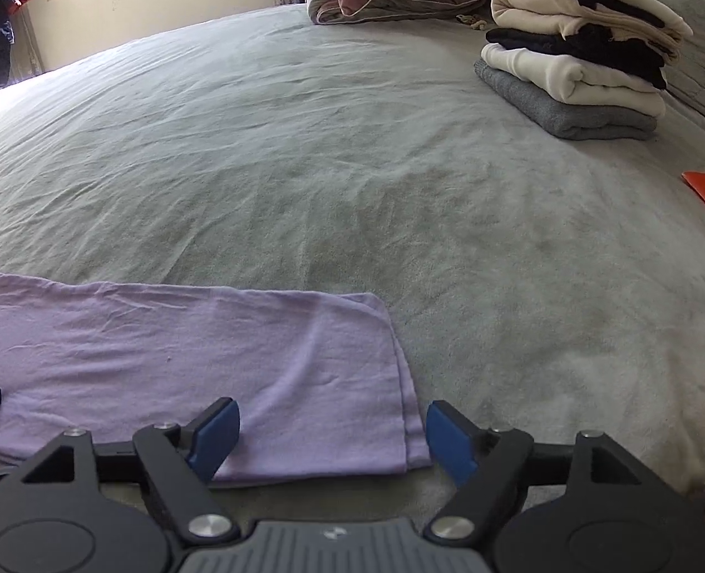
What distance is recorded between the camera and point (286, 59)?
0.586 metres

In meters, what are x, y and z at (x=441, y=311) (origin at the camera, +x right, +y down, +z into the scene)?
(0.044, 0.012, 0.200)

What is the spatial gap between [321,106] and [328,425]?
1.184 feet

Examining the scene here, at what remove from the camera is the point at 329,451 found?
148mm

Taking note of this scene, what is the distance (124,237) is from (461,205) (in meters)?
0.235

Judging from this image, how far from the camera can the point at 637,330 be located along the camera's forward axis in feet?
0.590

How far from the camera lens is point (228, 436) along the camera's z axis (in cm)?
11.6

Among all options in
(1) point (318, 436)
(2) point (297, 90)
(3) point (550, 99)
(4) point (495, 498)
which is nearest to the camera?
(4) point (495, 498)

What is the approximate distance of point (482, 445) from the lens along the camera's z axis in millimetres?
94

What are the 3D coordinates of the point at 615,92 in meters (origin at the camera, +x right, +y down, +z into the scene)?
(0.271, -0.202, 0.329)

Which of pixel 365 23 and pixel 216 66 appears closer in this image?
pixel 216 66

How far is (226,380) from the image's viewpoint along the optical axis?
0.572ft

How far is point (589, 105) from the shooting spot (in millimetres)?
338

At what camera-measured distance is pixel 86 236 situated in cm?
27.4

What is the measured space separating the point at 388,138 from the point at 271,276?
0.192 m

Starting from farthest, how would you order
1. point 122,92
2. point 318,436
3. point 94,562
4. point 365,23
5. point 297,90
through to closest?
point 365,23 → point 122,92 → point 297,90 → point 318,436 → point 94,562

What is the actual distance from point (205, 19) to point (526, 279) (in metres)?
2.588

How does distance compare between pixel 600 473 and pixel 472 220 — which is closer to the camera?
pixel 600 473

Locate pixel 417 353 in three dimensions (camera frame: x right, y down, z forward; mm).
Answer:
(29, 30, 183)

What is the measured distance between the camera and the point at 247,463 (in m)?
0.145

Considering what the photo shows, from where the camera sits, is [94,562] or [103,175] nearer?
[94,562]

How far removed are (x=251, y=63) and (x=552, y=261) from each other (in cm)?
58.8
